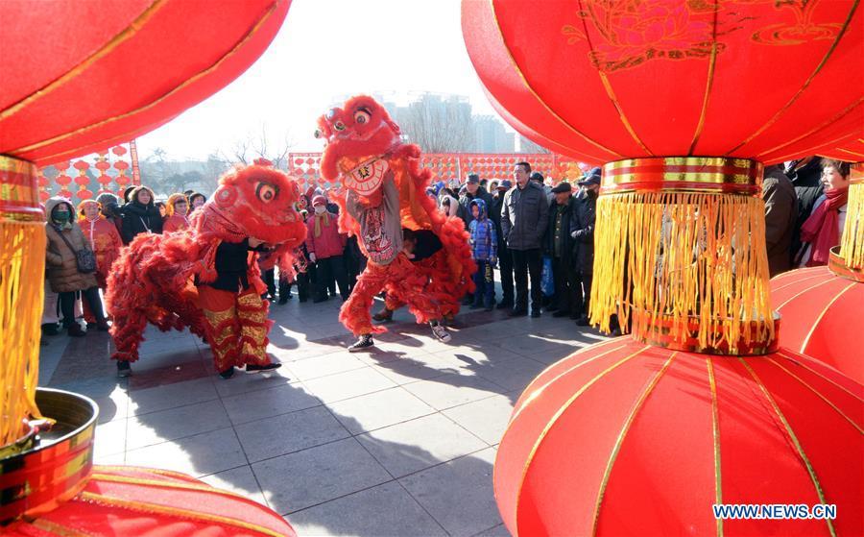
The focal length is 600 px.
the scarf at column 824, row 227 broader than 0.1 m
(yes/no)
Yes

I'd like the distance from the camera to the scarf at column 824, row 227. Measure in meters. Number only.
4.0

